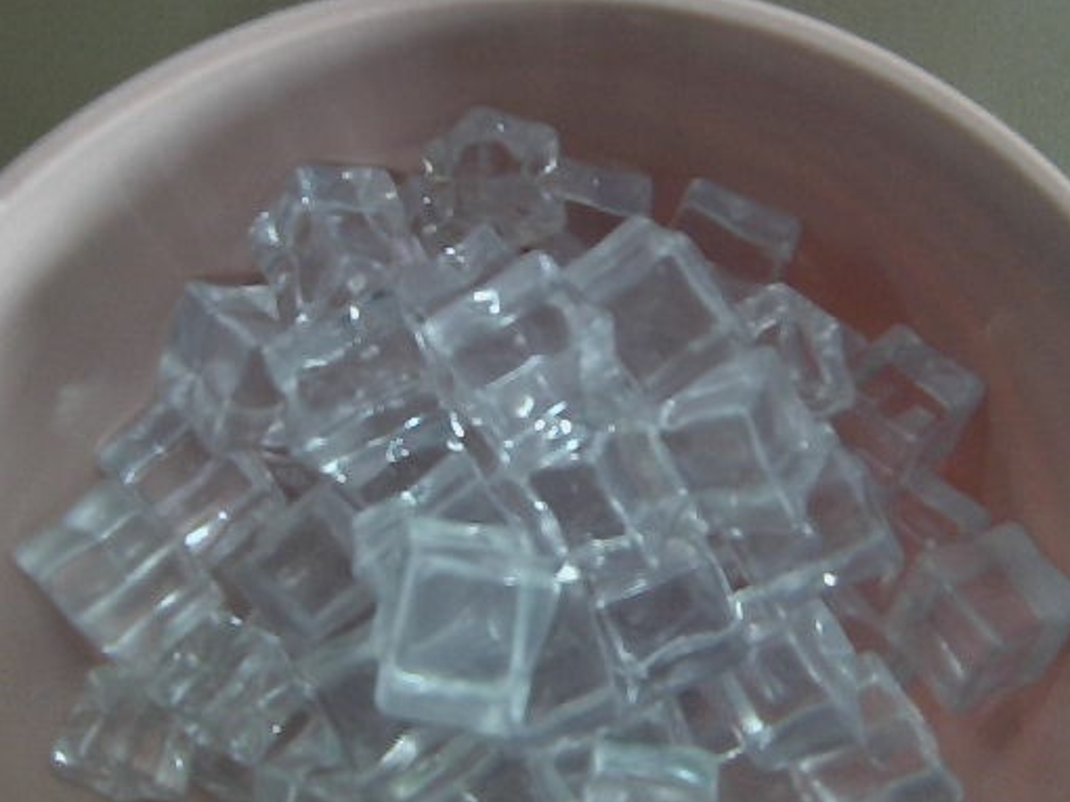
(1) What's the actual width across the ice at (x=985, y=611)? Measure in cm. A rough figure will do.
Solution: 3
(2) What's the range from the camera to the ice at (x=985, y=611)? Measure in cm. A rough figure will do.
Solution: 17
